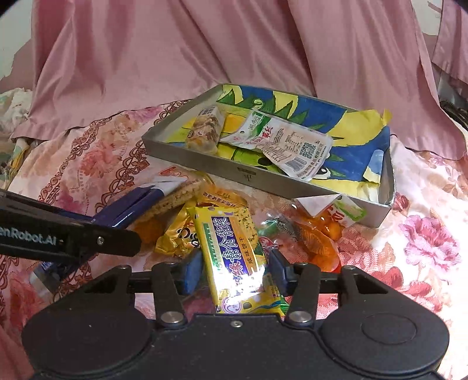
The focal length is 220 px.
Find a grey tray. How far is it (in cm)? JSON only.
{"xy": [248, 175], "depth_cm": 25.0}
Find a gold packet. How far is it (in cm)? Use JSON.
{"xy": [175, 236], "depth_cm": 21.6}
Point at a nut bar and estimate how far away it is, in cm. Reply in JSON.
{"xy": [204, 131], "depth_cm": 29.6}
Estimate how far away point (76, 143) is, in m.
0.356
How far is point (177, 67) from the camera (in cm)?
49.9
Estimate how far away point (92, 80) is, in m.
0.444
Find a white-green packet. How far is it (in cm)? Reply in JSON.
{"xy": [286, 143], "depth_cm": 30.5}
